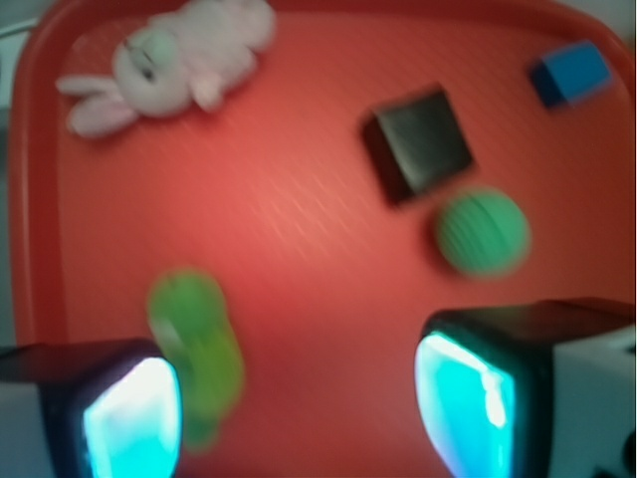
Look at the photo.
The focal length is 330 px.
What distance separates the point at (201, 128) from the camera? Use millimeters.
Approx. 171 mm.

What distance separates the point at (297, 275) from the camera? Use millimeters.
Approx. 173 mm.

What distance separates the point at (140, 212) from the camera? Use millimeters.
Approx. 166 mm.

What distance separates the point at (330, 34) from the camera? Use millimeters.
Approx. 181 mm.

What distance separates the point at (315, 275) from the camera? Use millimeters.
Approx. 174 mm.

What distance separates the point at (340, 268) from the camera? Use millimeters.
Approx. 175 mm.

